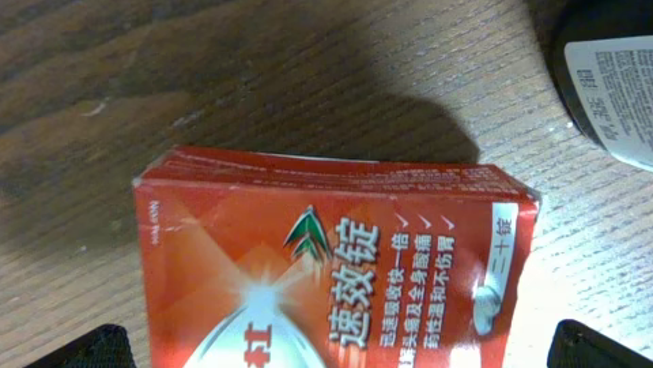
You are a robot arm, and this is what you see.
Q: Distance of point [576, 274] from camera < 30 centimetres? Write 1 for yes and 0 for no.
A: 1
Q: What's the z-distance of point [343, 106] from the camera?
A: Depth: 11.9 centimetres.
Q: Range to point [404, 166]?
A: The depth is 11.5 centimetres.
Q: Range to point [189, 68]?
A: Estimated at 11.6 centimetres.
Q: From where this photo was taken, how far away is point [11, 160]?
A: The camera is 12.1 centimetres from point [11, 160].
